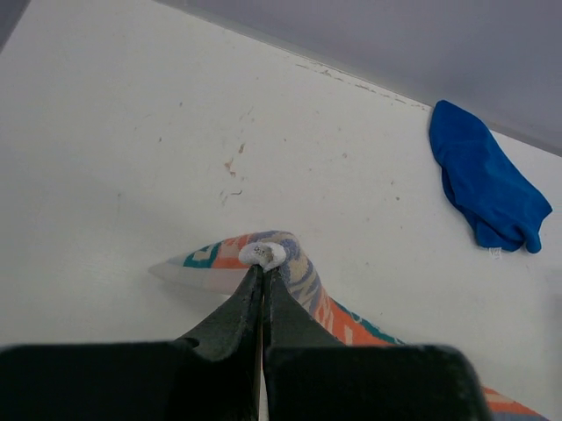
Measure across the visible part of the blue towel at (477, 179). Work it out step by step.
Actual span ≈ 28.5 cm
Edge pixels: (431, 122), (537, 252)
Span in the image = √((537 - 431)² + (252 - 122)²) = 168 px
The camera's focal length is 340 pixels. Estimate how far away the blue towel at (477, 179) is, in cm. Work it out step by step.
Depth = focal length · actual span / span in the image = 340 · 28.5 / 168 = 57.7 cm
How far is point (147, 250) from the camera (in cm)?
39.7
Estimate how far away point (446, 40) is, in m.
0.546
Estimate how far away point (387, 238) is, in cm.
51.0
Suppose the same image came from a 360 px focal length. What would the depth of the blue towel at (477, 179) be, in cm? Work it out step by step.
Depth = focal length · actual span / span in the image = 360 · 28.5 / 168 = 61.1 cm
